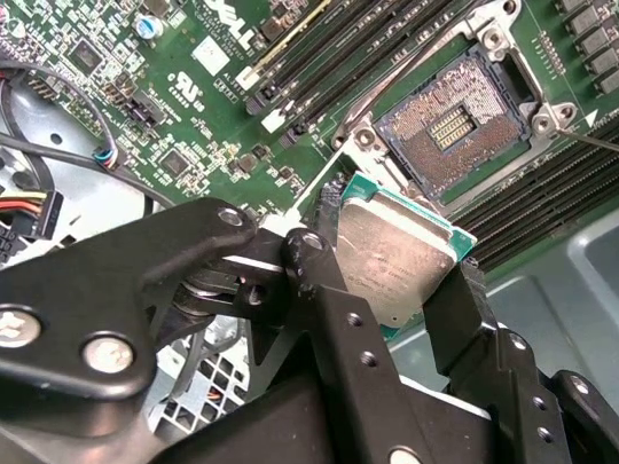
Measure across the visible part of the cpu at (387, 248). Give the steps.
Actual size ≈ 4.2 cm
Opposite edges: (339, 207), (435, 289)
Size in pixels = sqrt((435 - 339)^2 + (289 - 207)^2) = 126 px
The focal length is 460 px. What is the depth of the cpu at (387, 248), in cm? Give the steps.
Depth = focal length * actual size / size in pixels = 460 * 4.2 / 126 = 15.3 cm
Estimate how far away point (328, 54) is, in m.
0.200
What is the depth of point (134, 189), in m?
0.249
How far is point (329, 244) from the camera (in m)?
0.122
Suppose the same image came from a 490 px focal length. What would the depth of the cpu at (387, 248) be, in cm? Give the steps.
Depth = focal length * actual size / size in pixels = 490 * 4.2 / 126 = 16.3 cm
